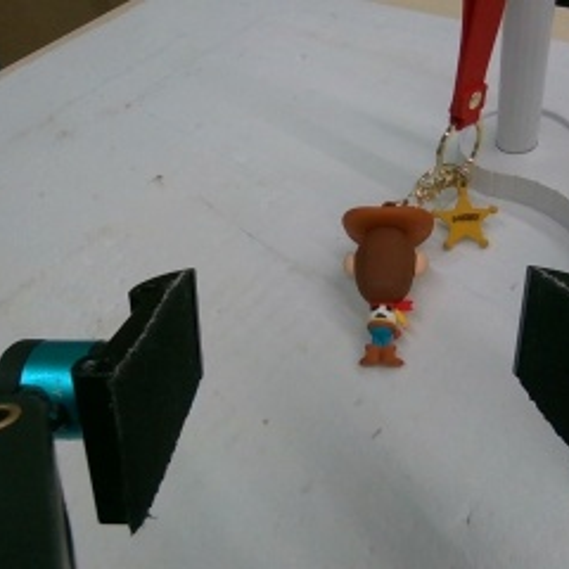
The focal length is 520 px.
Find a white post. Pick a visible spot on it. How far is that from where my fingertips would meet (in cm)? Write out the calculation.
Where the fingertips would meet: pixel (346, 314), depth ≈ 11.2 cm
White post: pixel (527, 24), depth ≈ 21.2 cm
Forward = object depth - fingertip depth = 21.2 - 11.2 = 10.0 cm
Right of the fingertips ≈ 8.3 cm
Down from the fingertips ≈ -11.4 cm
Total distance = √(forward² + right² + down²) = √(10.0² + 8.3² + (-11.4)²) = 17.3 cm
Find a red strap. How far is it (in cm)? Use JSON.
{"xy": [477, 50], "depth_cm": 20.2}
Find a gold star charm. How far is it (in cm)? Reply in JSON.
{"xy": [463, 219], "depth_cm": 24.1}
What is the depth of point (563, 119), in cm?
26.5
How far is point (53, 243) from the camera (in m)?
0.31
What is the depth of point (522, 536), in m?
0.16
